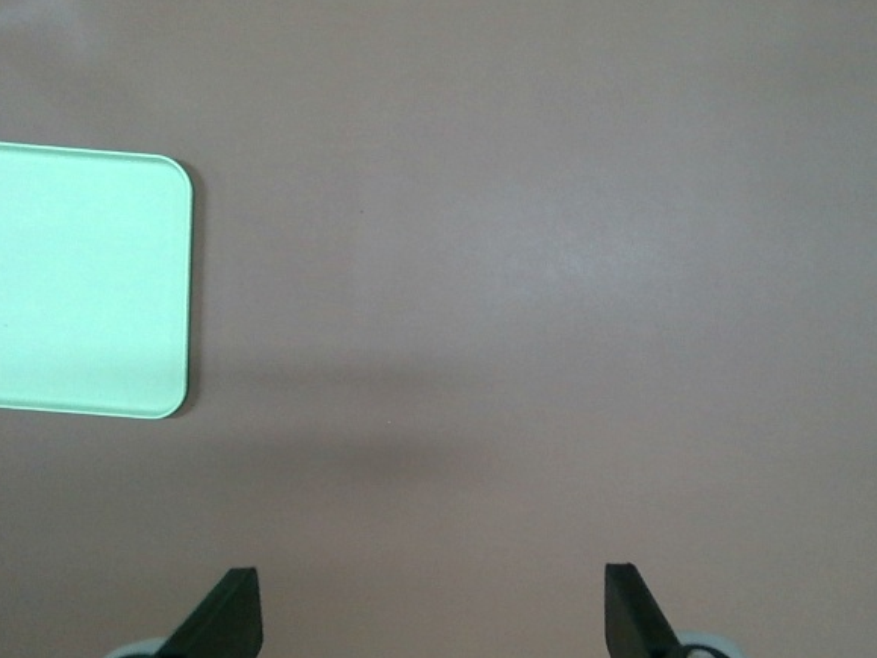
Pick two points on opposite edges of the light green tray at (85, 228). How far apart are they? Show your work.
True size ~ 26.7 cm
Edges: (82, 413), (88, 151)
Size in the image = sqrt((88 - 82)**2 + (413 - 151)**2) = 262 px
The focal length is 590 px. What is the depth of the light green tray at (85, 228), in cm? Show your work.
Distance from the camera = focal length * true size / size in the image = 590 * 26.7 / 262 = 60.1 cm
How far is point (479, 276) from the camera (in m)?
0.59
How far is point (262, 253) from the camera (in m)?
0.59
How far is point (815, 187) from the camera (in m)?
0.58
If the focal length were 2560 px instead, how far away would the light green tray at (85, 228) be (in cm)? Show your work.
Distance from the camera = focal length * true size / size in the image = 2560 * 26.7 / 262 = 260.9 cm
